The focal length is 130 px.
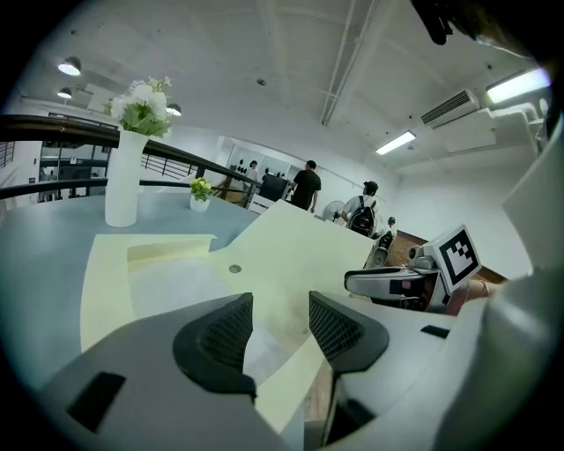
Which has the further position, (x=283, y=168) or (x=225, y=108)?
(x=283, y=168)

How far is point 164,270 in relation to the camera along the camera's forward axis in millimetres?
192

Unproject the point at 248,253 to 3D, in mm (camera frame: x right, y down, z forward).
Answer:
(-88, 69, 337)

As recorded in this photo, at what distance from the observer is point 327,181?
11.725 feet

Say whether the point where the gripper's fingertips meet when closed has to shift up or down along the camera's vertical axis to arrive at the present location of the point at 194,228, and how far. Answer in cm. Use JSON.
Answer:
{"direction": "up", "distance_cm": 4.8}

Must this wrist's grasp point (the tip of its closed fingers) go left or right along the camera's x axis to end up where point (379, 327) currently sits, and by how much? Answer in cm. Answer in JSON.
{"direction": "right", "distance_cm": 4.0}

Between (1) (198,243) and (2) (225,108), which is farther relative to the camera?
(2) (225,108)

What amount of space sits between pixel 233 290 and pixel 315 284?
16.4 cm

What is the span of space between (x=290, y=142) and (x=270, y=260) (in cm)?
385.4

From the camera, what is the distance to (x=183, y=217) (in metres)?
0.444

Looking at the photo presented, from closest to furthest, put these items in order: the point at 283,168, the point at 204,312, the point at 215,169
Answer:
the point at 204,312
the point at 215,169
the point at 283,168

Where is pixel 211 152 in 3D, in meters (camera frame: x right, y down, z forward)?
(-2.375, -2.528, 3.874)

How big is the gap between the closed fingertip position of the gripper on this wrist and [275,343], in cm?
12.9

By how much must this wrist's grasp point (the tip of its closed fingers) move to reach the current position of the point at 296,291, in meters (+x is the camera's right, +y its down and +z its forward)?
(0.022, 0.079, 0.147)

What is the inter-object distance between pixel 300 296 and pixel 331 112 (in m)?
3.970

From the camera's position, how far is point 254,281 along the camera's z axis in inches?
11.08

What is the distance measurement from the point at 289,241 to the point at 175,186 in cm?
96.5

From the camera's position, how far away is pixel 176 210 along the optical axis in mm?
471

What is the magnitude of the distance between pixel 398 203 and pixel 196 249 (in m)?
4.753

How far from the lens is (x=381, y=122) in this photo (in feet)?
7.026

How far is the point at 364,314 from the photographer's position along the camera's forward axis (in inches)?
2.40

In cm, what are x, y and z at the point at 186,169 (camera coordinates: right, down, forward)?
(-324.9, -196.2, 375.3)

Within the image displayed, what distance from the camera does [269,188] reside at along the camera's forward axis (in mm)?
2219

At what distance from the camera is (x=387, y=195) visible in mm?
3465

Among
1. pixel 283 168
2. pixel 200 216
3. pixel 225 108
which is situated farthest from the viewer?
pixel 283 168

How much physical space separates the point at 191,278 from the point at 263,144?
12.971 ft

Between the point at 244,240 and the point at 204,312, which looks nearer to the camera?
the point at 204,312
